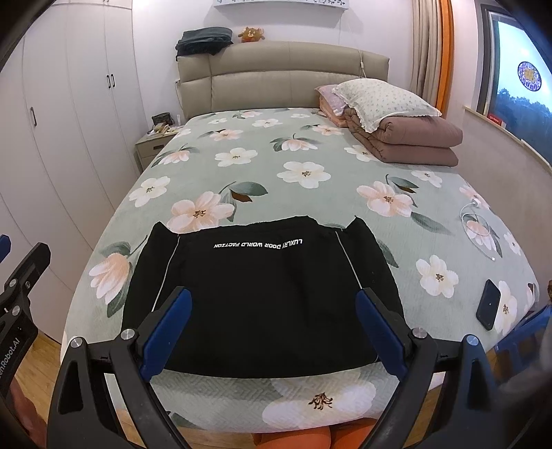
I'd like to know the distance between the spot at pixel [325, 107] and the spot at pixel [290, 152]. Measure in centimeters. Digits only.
84.8
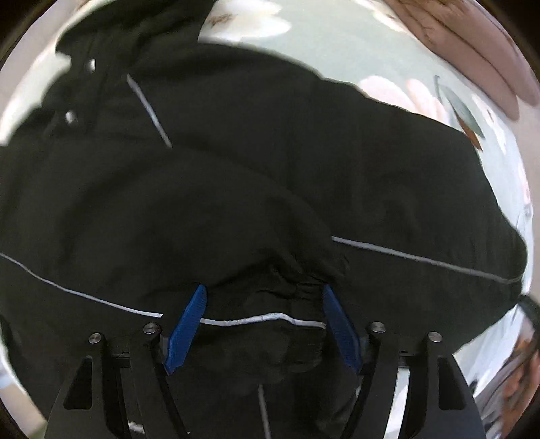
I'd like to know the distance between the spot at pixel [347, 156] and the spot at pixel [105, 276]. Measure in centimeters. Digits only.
18.9
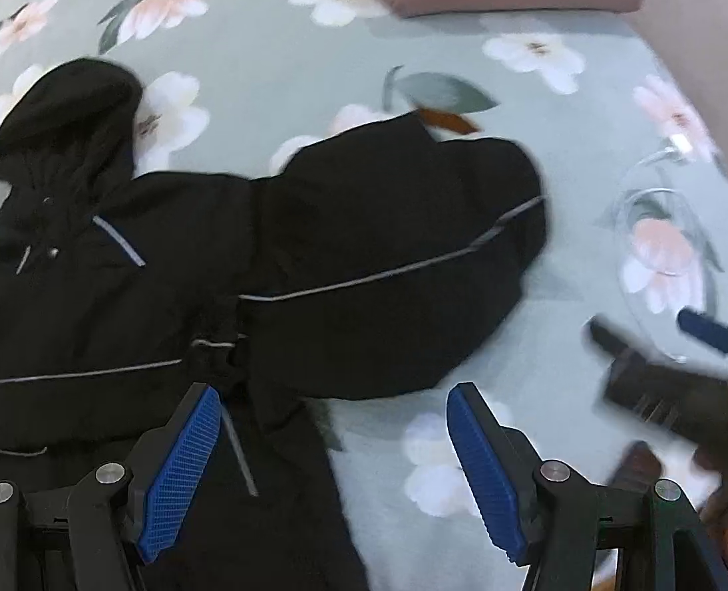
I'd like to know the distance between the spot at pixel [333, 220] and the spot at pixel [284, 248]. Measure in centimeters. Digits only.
6.7
